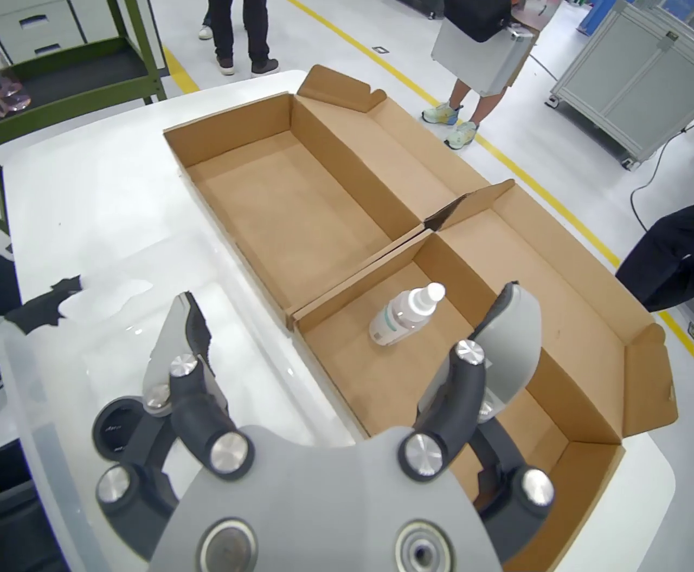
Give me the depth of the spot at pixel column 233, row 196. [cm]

39.0 cm.

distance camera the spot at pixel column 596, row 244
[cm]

135.2 cm.

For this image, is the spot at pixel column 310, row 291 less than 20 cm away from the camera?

No.

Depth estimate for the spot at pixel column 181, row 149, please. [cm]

37.4 cm.

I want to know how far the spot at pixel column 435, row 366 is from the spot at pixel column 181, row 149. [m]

0.467 m.

